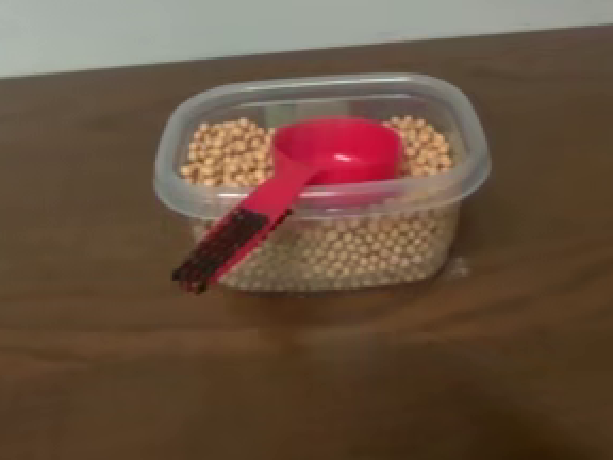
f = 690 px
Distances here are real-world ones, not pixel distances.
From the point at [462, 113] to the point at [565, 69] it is 0.24m.
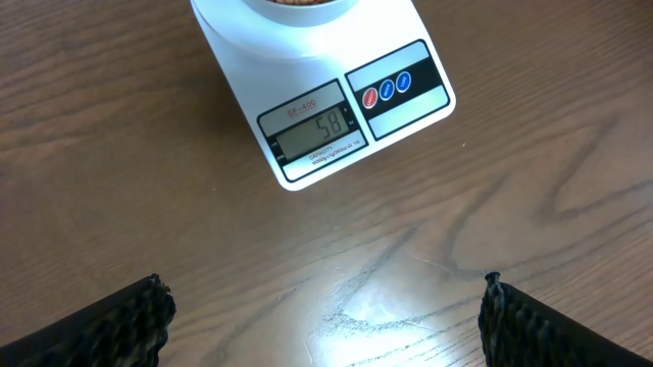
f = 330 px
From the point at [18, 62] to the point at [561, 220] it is 0.45m.
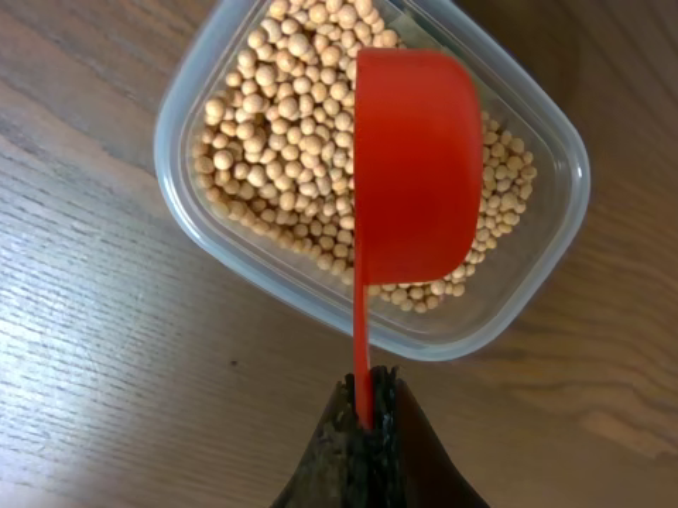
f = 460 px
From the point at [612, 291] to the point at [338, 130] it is 0.23m.
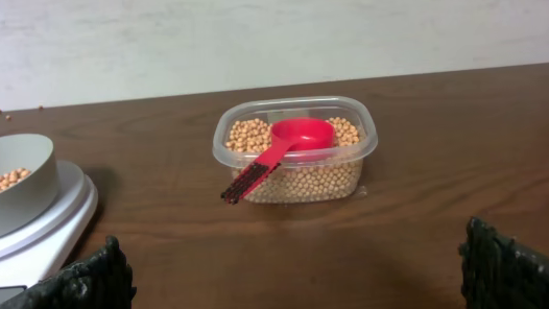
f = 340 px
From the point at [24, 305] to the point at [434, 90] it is 0.59m.
